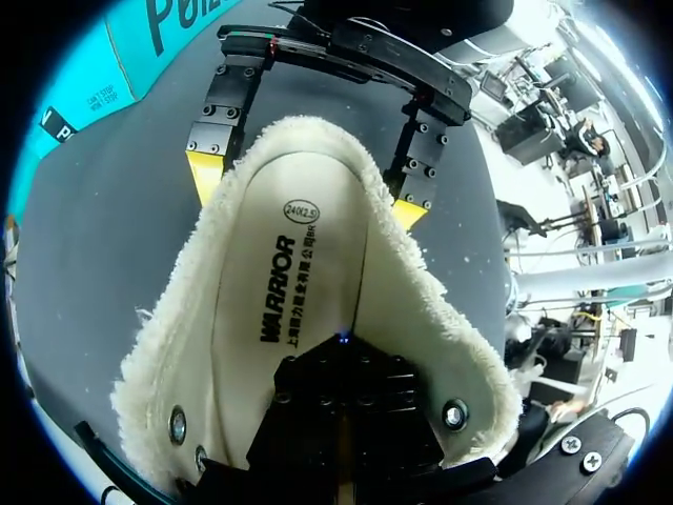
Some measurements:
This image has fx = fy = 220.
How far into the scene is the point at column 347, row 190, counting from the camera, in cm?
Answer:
The point at column 347, row 190 sits 10.8 cm from the camera.
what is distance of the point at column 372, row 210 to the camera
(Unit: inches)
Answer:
The distance between the lens and the point at column 372, row 210 is 3.7 in.
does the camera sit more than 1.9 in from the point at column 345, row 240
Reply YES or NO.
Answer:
YES
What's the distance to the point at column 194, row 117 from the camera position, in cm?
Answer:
From the viewpoint of this photo, the point at column 194, row 117 is 11.4 cm away.
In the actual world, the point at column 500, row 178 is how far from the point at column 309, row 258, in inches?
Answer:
Taking depth into account, the point at column 500, row 178 and the point at column 309, row 258 are 76.1 in apart.
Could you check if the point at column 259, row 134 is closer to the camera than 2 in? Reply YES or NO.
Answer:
NO
